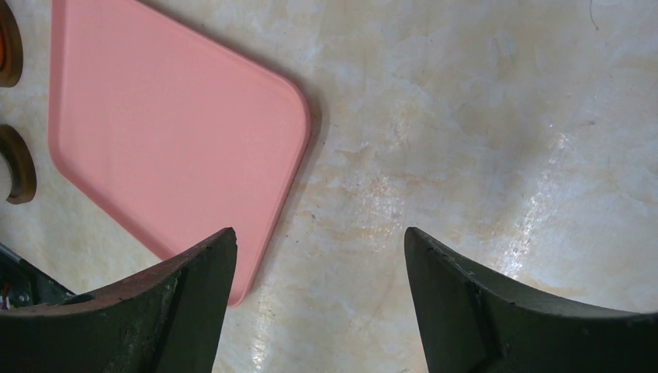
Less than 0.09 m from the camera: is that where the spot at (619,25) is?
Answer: No
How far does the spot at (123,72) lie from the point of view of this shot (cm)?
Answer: Around 31.9 cm
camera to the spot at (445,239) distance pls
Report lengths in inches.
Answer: Around 8.7 in
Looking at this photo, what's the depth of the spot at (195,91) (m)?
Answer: Around 0.285 m
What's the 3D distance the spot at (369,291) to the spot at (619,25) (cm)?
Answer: Around 21.4 cm
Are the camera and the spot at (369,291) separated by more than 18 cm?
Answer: Yes
